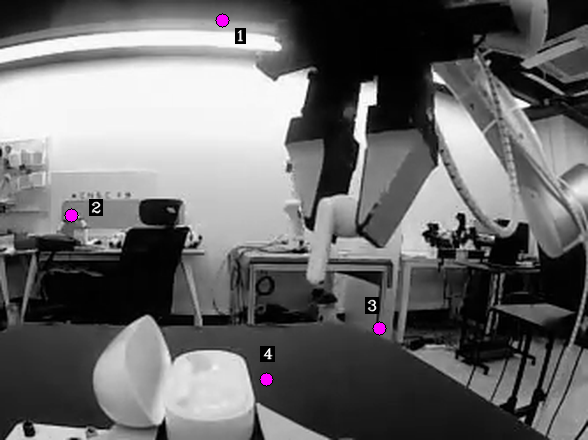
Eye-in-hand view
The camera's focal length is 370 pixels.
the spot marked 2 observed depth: 2.60 m
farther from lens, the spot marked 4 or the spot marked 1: the spot marked 1
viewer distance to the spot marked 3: 2.62 m
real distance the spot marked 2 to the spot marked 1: 2.03 m
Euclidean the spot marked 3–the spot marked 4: 2.36 m
